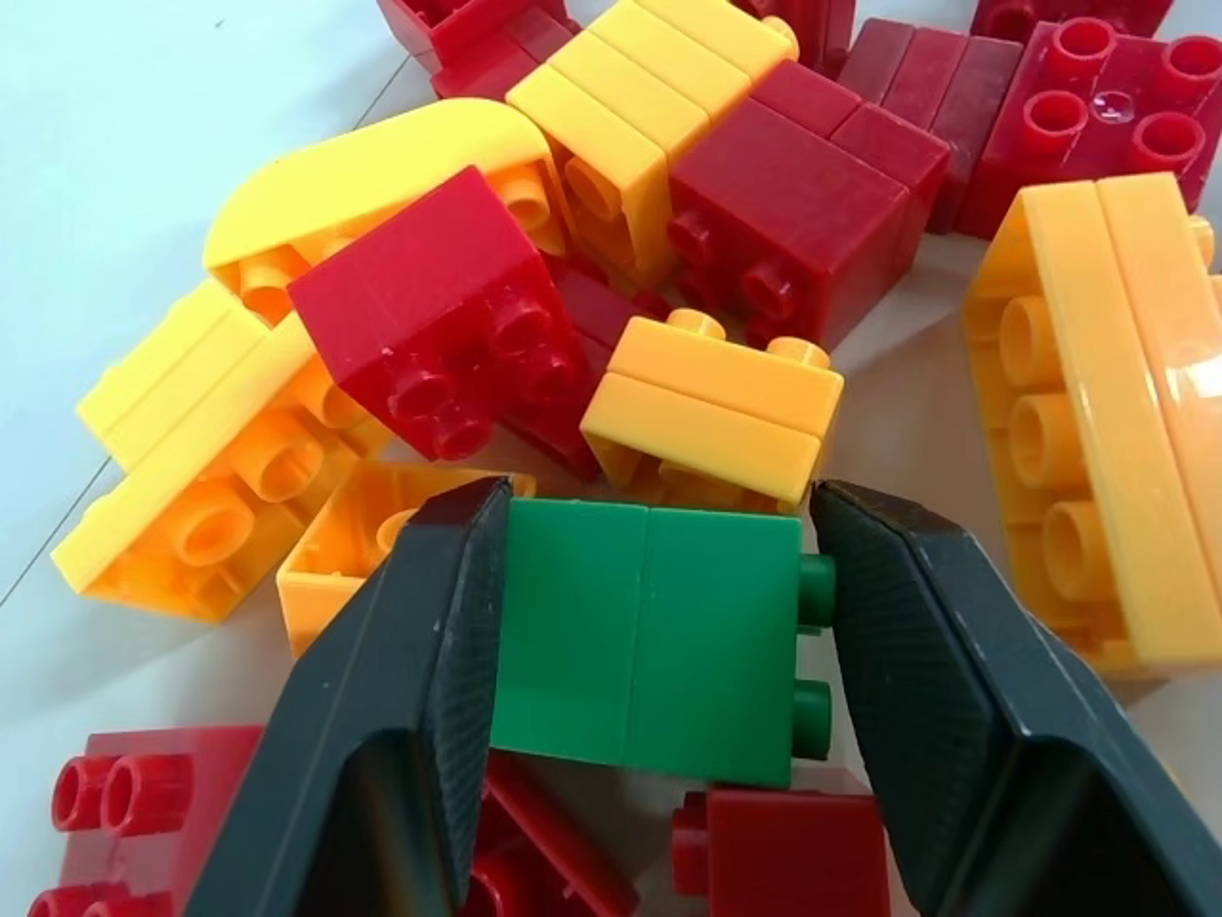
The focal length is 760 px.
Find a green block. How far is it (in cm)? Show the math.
Pixel: (652, 639)
Edges: (656, 771), (677, 510)
Span in the image = sqrt((677 - 656)^2 + (771 - 510)^2) = 262 px
Actual span: about 3.1 cm
Depth = focal length * actual span / span in the image = 760 * 3.1 / 262 = 9.0 cm
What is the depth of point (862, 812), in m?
0.079
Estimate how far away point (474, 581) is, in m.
0.079
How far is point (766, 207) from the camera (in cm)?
11.1
